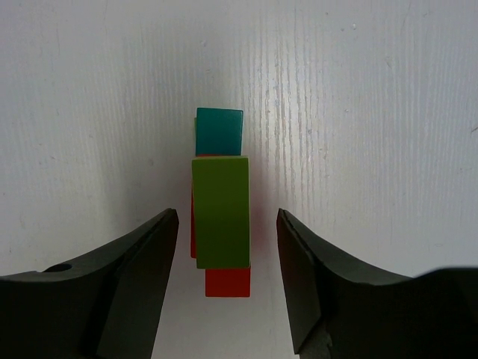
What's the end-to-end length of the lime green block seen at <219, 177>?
It comes to about 4.9 cm.
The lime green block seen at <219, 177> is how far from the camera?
Around 12.4 cm.
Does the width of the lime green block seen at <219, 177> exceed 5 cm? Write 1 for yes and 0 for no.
0
